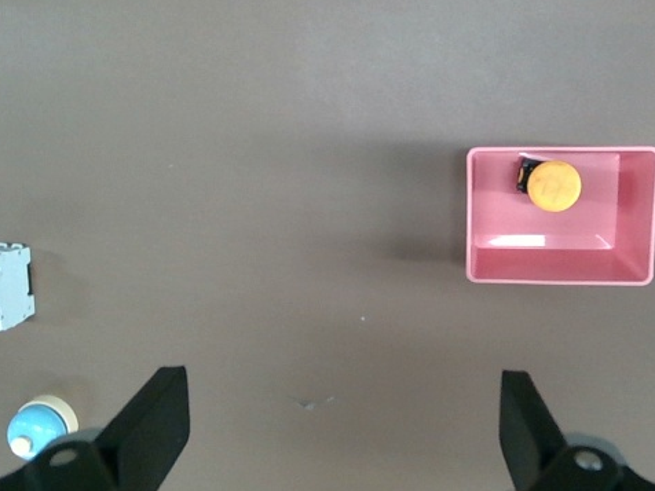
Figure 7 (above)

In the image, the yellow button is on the right.
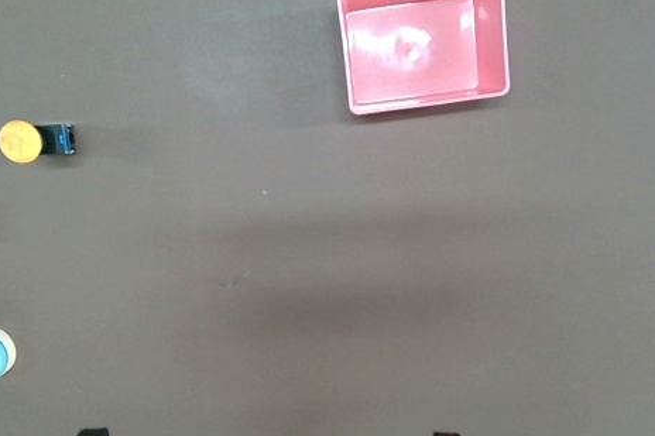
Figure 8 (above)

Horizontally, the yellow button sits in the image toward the left.
